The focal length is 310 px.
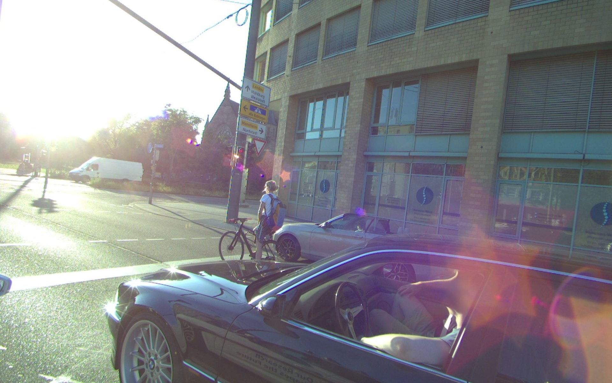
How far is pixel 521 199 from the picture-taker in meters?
10.8

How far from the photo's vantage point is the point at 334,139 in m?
16.4

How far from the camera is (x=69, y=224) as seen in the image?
8.53m

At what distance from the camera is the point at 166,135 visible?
152 feet

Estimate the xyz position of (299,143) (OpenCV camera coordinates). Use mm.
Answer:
(-473, -3183, 18512)

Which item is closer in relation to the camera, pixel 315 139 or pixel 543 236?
pixel 543 236

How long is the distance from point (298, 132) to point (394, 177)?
7037mm

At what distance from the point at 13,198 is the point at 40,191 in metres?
5.04

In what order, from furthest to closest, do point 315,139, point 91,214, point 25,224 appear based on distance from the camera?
point 315,139, point 91,214, point 25,224

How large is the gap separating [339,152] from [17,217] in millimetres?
12182

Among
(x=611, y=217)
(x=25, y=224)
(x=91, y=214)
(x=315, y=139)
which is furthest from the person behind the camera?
(x=315, y=139)

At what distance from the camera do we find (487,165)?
35.5 ft

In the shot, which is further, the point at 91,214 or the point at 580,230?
the point at 91,214

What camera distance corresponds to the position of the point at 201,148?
61211 millimetres

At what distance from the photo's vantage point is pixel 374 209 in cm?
1446

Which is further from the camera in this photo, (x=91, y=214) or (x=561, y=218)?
(x=91, y=214)

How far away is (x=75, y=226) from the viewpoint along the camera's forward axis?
8.39 metres

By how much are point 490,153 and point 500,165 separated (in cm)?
83

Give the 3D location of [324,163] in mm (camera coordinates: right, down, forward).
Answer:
(958, -2044, 18079)

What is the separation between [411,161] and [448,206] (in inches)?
92.1

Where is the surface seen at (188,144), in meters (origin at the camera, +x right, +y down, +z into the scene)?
(-22.60, -10.19, 59.86)

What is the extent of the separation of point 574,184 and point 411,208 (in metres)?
6.21

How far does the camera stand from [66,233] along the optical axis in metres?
7.37
